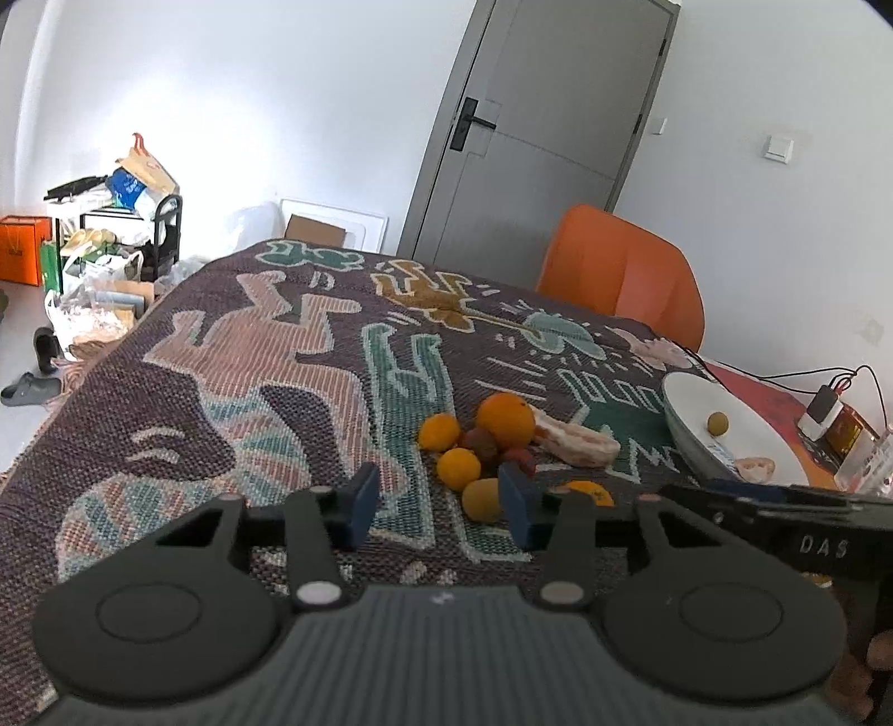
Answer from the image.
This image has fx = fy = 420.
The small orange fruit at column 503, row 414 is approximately 4 centimetres in width.
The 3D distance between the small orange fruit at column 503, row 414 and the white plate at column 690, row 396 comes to 27 centimetres.
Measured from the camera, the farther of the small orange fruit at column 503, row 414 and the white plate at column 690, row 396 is the white plate.
